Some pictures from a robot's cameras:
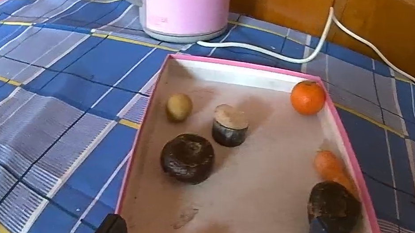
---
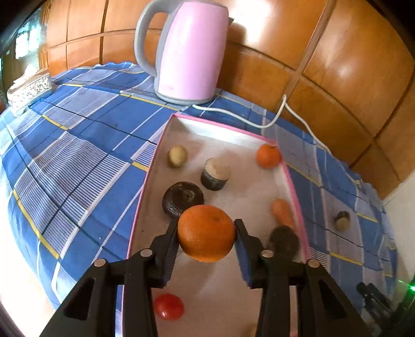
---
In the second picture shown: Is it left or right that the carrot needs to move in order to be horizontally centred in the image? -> left
